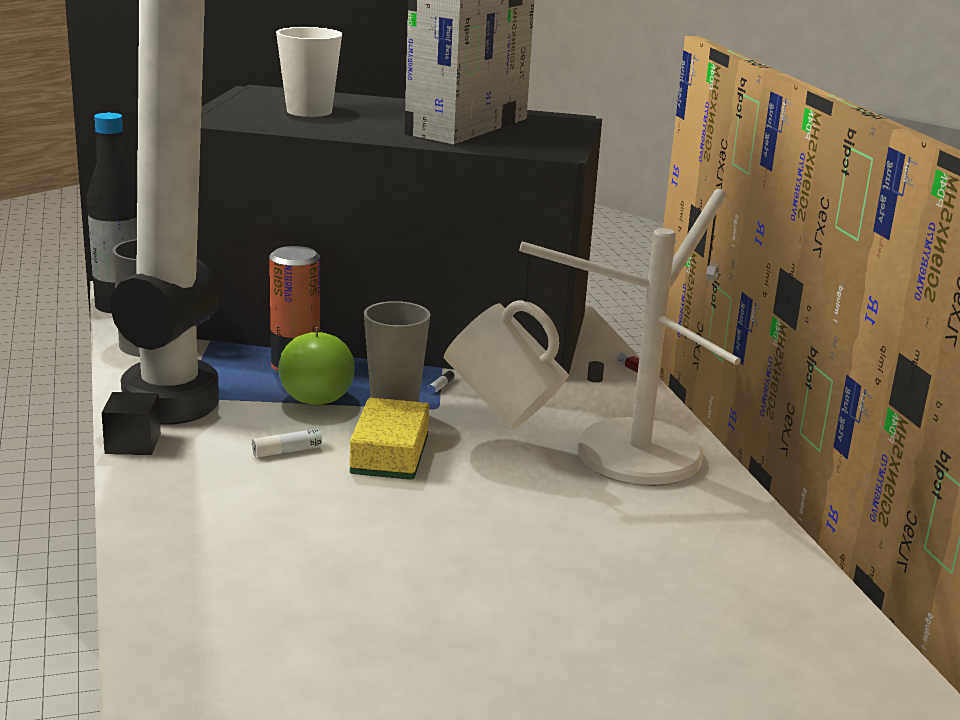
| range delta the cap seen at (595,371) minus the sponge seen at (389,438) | 0.7ft |
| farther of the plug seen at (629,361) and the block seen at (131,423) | the plug |
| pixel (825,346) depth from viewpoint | 4.7ft |
